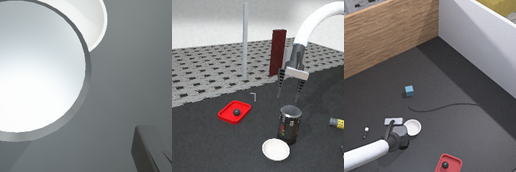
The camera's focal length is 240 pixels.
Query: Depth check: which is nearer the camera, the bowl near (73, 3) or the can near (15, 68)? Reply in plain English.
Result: Checking the bowl near (73, 3) against the can near (15, 68), the one with less depth is the can.
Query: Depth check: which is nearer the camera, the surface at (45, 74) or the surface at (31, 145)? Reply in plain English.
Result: Checking the surface at (45, 74) against the surface at (31, 145), the one with less depth is the surface at (45, 74).
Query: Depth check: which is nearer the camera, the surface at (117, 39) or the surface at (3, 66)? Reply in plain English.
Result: Checking the surface at (117, 39) against the surface at (3, 66), the one with less depth is the surface at (3, 66).
